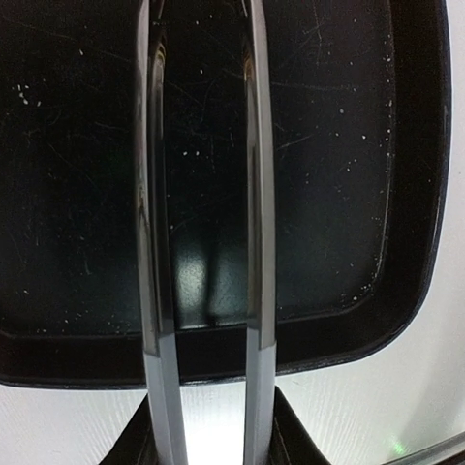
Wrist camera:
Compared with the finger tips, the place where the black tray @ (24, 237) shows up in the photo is higher.
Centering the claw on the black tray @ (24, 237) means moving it 8.5 centimeters left and 2.7 centimeters up.
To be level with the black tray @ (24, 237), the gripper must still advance 5.8 centimeters.
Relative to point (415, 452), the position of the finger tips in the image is higher.
